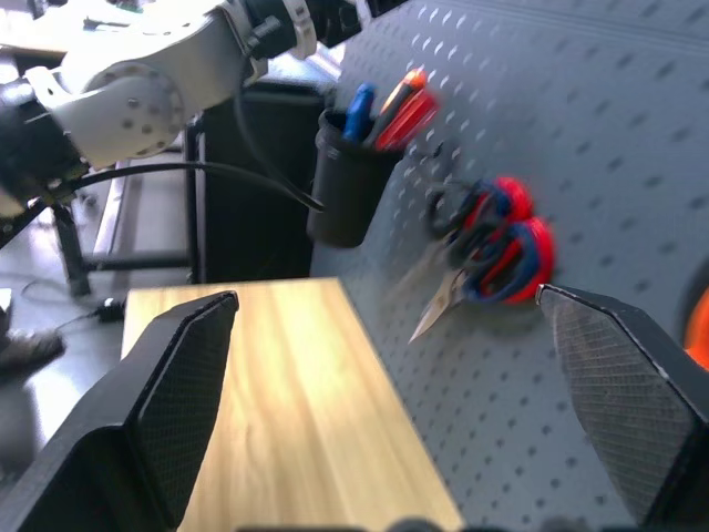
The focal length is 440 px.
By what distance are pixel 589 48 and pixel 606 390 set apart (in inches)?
9.19

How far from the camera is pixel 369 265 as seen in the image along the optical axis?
568mm

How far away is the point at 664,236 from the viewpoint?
0.211 meters

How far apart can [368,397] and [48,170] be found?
0.371m

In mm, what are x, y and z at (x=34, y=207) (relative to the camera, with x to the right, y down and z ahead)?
(-188, -35, 258)

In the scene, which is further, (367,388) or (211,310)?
(367,388)

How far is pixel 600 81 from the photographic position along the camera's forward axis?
23.6cm

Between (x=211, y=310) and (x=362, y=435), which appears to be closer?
(x=211, y=310)

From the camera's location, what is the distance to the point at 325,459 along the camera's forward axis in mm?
418

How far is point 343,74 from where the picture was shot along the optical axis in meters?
0.611

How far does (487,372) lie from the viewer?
0.341 metres

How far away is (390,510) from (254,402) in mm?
173

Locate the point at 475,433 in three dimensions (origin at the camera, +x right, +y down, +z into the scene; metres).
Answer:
(0.104, 0.138, 0.361)

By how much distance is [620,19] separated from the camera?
22.4 cm

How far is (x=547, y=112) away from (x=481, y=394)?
21.5cm

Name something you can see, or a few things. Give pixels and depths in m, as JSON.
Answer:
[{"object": "blue screwdriver", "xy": [361, 112], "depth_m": 0.367}, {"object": "black-handled scissors", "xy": [454, 210], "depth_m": 0.337}]

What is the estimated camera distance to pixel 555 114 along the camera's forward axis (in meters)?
0.266

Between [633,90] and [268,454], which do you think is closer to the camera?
[633,90]
